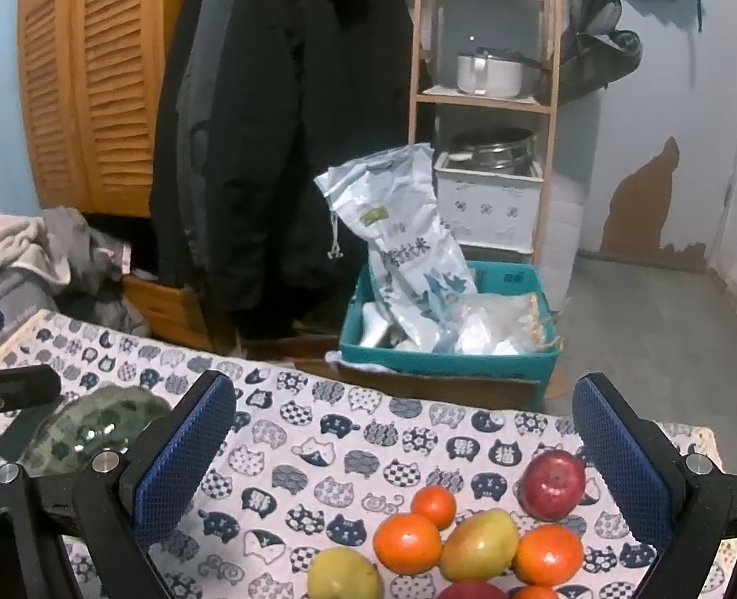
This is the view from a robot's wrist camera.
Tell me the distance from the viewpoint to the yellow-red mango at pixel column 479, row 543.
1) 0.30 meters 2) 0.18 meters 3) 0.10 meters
1) 0.30 meters
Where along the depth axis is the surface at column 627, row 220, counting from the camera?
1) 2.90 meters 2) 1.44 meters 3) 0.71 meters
2) 1.44 meters
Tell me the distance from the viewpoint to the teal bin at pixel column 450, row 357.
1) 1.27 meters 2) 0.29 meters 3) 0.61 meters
3) 0.61 meters
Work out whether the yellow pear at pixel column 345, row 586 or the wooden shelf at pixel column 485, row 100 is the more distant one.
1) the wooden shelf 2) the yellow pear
1) the wooden shelf
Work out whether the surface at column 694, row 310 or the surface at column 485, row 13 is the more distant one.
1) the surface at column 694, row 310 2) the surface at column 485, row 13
1) the surface at column 694, row 310
